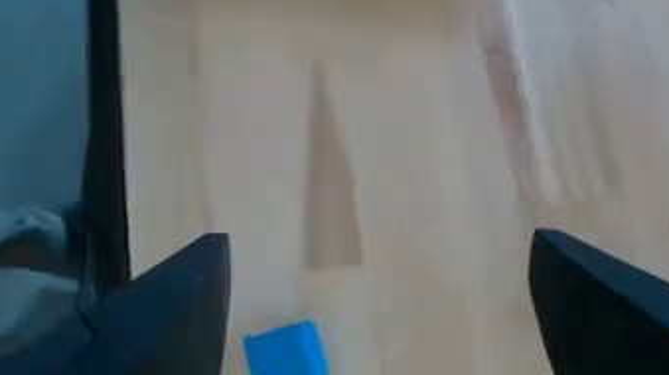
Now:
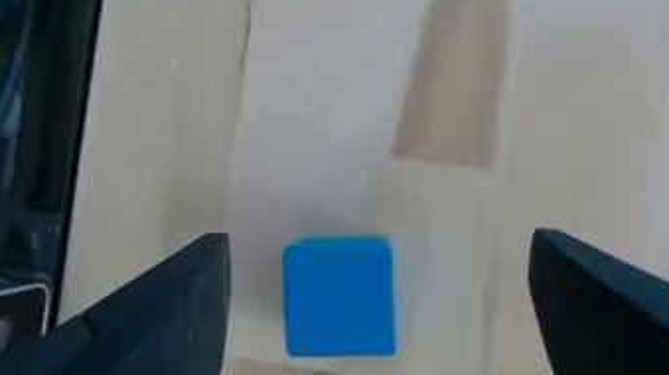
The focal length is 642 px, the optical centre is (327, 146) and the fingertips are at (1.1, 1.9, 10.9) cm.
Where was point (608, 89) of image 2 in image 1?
[419, 200]
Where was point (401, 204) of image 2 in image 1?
[315, 299]
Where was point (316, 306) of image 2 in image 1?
[267, 369]
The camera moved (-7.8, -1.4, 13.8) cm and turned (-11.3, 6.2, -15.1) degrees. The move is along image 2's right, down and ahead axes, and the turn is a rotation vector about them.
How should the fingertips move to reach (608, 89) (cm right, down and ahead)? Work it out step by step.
Match in image 1: (419, 200)
Lens distortion: small
Corrected for the turn = (419, 200) rotated by (11.3, -6.2, 15.1) degrees = (349, 87)
Parallax in x = 349 - 608 = -259 px
Pixels from centre = 349 - 327 = 22 px
Depth = (focal length * move right - pixels from centre * move ahead) / parallax = (642 * (-7.8) - 22 * 13.8) / (-259) = (-5007.6 - 303.6) / (-259) = -5311.2 / (-259) = 20.5 cm
Right of the camera = (x - centre x) * depth / focal length = (608 - 327) * 20.5 / 642 = 9.0 cm
Down from the camera = (y - centre y) * depth / focal length = (89 - 146) * 20.5 / 642 = -1.8 cm
From the fingertips = (right, down, depth) - fingertips = (9.0, -1.8, 20.5) - (1.1, 1.9, 10.9) = (7.9, -3.7, 9.6) cm
Between the fingers? no
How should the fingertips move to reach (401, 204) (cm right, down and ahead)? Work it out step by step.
Match in image 1: (315, 299)
Lens distortion: small
Corrected for the turn = (315, 299) rotated by (11.3, -6.2, 15.1) degrees = (224, 155)
Parallax in x = 224 - 401 = -177 px
Pixels from centre = 224 - 327 = -103 px
Depth = (focal length * move right - pixels from centre * move ahead) / parallax = (642 * (-7.8) - (-103) * 13.8) / (-177) = (-5007.6 - (-1421.4)) / (-177) = -3586.2 / (-177) = 20.3 cm
Right of the camera = (x - centre x) * depth / focal length = (401 - 327) * 20.3 / 642 = 2.3 cm
Down from the camera = (y - centre y) * depth / focal length = (204 - 146) * 20.3 / 642 = 1.8 cm
From the fingertips = (right, down, depth) - fingertips = (2.3, 1.8, 20.3) - (1.1, 1.9, 10.9) = (1.2, -0.1, 9.4) cm
Between the fingers? no
